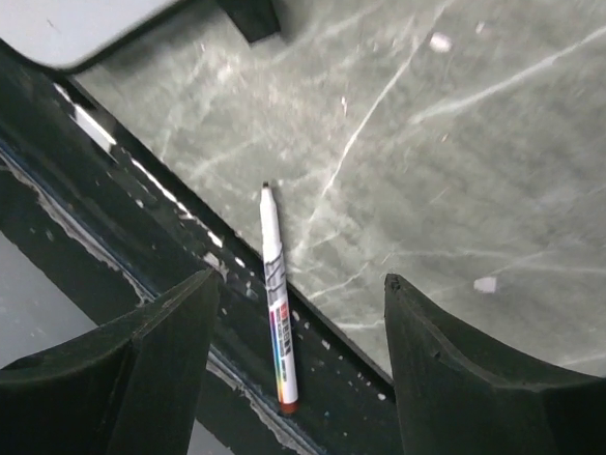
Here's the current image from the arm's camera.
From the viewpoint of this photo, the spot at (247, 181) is 23.0 centimeters away.
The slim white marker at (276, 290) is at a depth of 23.4 centimeters.
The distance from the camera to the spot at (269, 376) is 26.4 centimeters.
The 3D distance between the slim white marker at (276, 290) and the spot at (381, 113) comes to 10.3 centimeters.
